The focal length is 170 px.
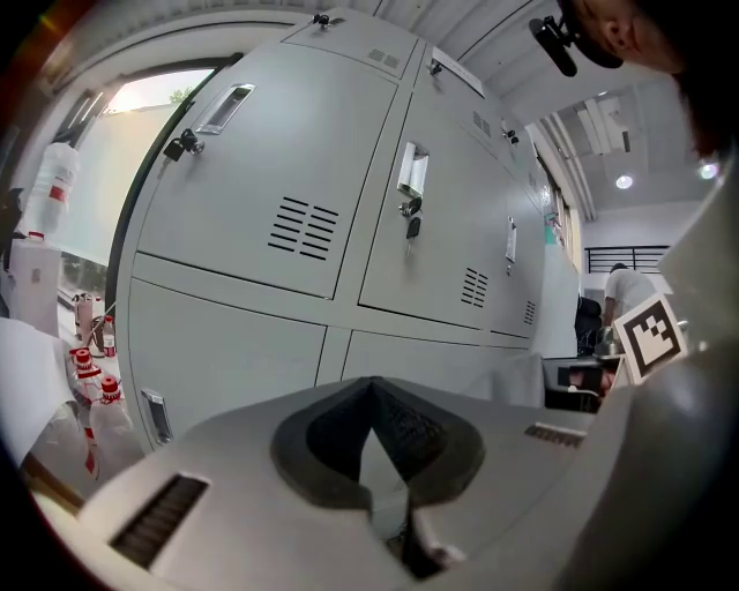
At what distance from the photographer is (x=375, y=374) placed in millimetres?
221

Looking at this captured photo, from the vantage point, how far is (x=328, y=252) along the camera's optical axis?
19.1 cm

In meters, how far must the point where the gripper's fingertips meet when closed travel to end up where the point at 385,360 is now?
0.12

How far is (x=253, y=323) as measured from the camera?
0.16 m

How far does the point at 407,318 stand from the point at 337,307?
9.6 centimetres

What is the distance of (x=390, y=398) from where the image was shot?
83mm

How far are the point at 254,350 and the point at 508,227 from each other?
0.52 m

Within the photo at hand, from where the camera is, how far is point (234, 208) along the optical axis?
5.85 inches

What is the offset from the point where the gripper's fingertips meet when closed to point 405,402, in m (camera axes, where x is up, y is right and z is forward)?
(0.002, 0.008, -0.036)

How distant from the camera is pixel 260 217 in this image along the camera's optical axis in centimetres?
16.0

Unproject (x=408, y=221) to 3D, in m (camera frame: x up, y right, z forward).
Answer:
(0.102, 0.051, 0.226)

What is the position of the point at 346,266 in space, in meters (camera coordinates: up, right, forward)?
(0.034, -0.028, 0.199)

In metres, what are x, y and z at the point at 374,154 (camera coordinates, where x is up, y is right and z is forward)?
(0.195, 0.005, 0.201)

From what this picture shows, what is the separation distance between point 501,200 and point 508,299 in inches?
9.06

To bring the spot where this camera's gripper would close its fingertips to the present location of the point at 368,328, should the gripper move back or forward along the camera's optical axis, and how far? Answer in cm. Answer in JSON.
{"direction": "forward", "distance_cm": 10.4}

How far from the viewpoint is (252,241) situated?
0.16m

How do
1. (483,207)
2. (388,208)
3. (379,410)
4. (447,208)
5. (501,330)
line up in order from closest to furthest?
(379,410)
(388,208)
(447,208)
(483,207)
(501,330)

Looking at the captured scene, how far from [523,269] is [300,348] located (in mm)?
521

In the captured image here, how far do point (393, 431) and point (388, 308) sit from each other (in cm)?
15.5

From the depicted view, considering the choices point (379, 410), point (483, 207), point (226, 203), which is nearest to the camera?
point (379, 410)

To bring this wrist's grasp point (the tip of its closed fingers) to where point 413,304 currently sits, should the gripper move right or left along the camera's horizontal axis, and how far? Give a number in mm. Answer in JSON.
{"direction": "right", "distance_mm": 51}

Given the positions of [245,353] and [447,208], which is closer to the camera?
[245,353]

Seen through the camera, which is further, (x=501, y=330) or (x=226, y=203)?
(x=501, y=330)

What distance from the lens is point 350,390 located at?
87 millimetres

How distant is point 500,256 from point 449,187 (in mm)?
184

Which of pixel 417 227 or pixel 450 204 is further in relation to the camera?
pixel 450 204

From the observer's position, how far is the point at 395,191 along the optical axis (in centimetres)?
21.6
